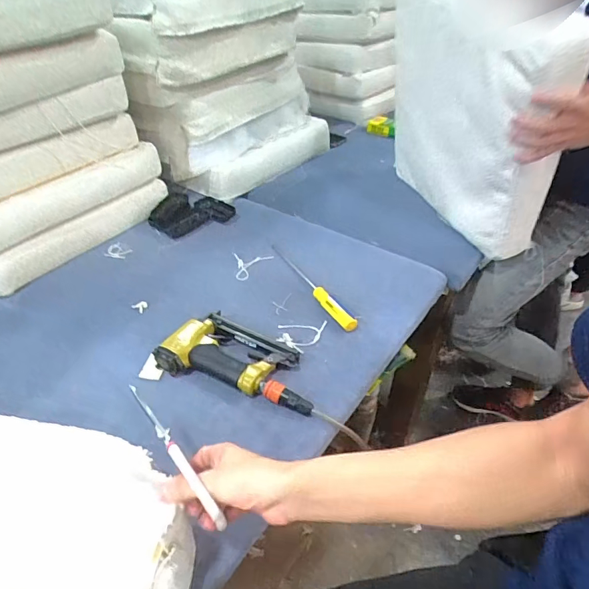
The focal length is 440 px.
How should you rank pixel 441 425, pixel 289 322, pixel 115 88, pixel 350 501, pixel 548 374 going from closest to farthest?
1. pixel 350 501
2. pixel 289 322
3. pixel 115 88
4. pixel 548 374
5. pixel 441 425

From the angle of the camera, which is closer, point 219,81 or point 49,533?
point 49,533

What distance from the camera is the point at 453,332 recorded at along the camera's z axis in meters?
1.003

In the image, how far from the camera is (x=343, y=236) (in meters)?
0.984

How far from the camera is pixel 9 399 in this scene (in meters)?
0.671

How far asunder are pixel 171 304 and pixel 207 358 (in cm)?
17.5

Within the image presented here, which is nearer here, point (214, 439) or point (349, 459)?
point (349, 459)

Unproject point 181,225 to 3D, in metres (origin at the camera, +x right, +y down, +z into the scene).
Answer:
(-0.262, -0.161, 1.020)

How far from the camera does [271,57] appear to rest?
1248 mm

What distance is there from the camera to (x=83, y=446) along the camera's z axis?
506 mm

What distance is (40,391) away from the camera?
683 millimetres

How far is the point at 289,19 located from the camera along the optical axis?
121.9 cm

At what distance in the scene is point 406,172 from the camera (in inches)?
45.78

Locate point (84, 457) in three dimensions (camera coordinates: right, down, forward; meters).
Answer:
(-0.238, 0.185, 0.497)

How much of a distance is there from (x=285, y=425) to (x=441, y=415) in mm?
1110

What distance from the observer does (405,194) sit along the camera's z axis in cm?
119.1

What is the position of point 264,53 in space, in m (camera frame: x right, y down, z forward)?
(-0.081, -0.659, 1.197)

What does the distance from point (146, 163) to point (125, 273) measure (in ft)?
1.038

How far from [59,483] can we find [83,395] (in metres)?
0.217

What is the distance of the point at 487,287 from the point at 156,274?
704 millimetres

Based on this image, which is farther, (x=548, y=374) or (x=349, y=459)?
(x=548, y=374)

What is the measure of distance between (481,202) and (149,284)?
66.5 cm

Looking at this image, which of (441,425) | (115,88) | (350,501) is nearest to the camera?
(350,501)
